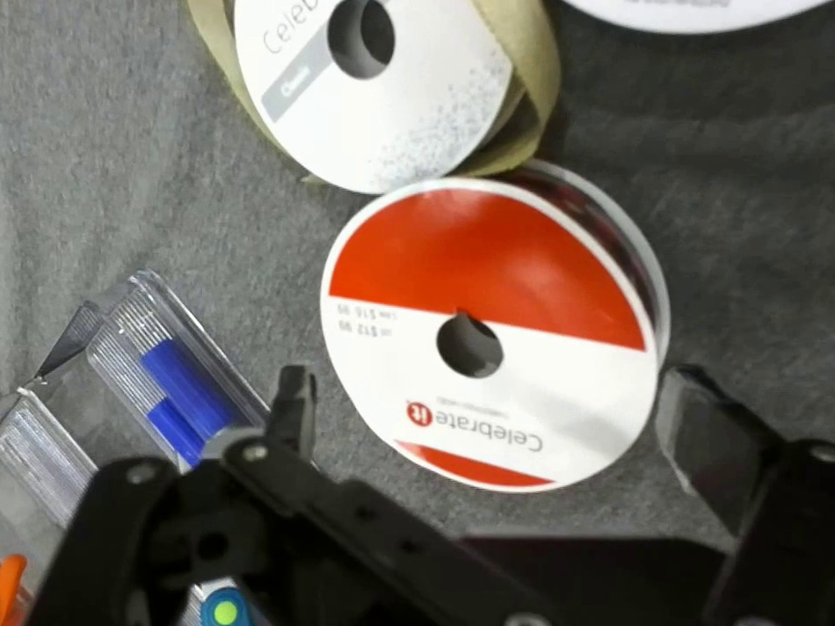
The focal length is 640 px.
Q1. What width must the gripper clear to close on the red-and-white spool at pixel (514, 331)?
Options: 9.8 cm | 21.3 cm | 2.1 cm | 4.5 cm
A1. 9.8 cm

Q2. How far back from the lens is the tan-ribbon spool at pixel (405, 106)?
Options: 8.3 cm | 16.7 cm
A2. 16.7 cm

